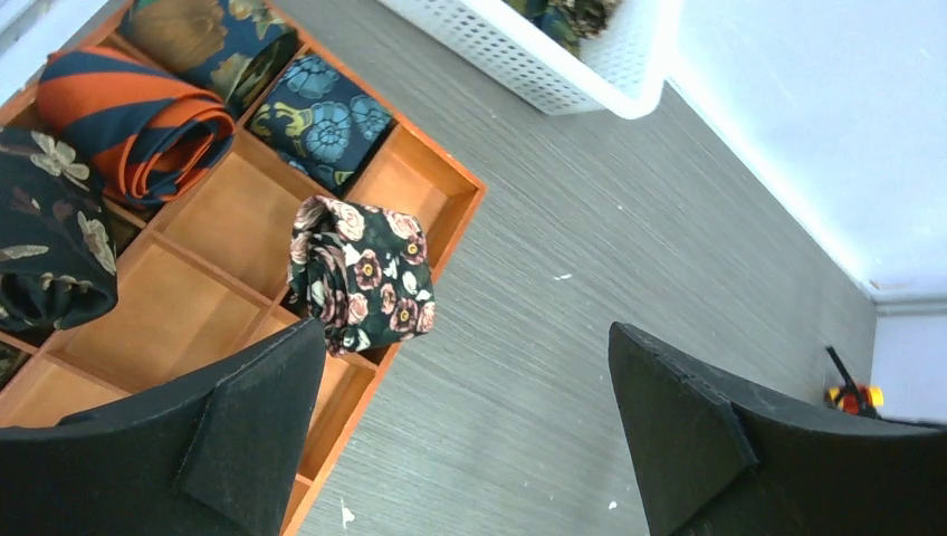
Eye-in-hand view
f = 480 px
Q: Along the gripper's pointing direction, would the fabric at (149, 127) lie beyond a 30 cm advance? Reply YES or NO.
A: NO.
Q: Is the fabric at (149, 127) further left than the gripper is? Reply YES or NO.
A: YES.
